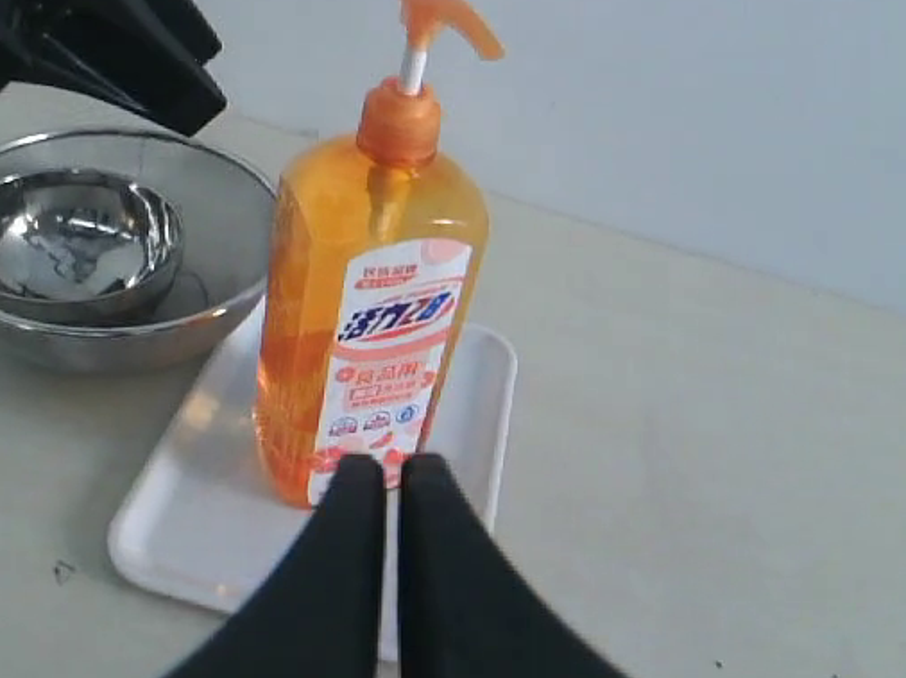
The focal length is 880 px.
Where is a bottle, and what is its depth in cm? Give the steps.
Pixel: (382, 219)
Opposite edges: (273, 230), (482, 254)
Span in the image = √((482 - 273)² + (254 - 230)²) = 210 px
Real span ≈ 9.8 cm
Distance from the camera = focal length · real span / span in the image = 880 · 9.8 / 210 = 41.1 cm
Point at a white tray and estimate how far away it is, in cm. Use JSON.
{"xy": [203, 530], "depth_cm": 47.9}
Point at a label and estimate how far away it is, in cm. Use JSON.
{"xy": [405, 285], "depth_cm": 40.4}
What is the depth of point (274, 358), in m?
0.441
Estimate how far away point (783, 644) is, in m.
0.482
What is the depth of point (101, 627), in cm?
42.7
